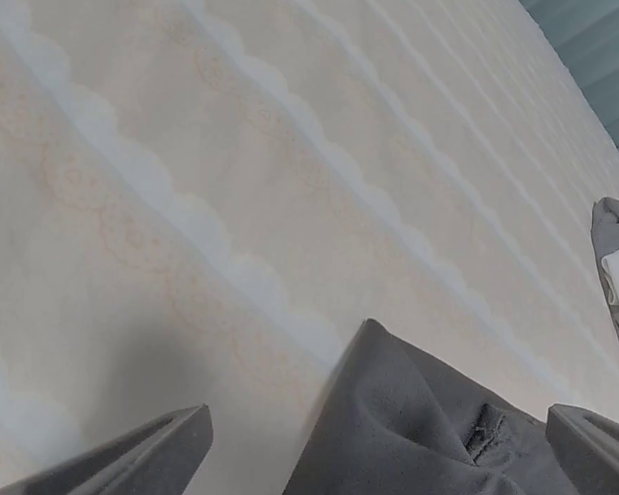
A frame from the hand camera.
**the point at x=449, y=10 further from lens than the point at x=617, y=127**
No

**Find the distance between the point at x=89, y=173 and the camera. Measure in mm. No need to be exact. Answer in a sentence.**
The point at x=89, y=173 has a depth from the camera of 111 mm.

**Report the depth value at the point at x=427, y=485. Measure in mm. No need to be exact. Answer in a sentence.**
In camera coordinates, the point at x=427, y=485 has a depth of 119 mm.

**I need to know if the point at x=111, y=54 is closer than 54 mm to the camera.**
No

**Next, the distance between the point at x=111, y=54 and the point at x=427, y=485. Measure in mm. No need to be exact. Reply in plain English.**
Straight-line distance, the point at x=111, y=54 to the point at x=427, y=485: 203 mm.

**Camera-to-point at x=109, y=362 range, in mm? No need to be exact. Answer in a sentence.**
In this image, the depth of the point at x=109, y=362 is roughly 97 mm.

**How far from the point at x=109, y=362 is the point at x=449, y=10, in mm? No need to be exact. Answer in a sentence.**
Between the point at x=449, y=10 and the point at x=109, y=362, the distance is 457 mm.

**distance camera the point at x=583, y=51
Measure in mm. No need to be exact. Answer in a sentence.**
From the look of it, the point at x=583, y=51 is 1034 mm from the camera.

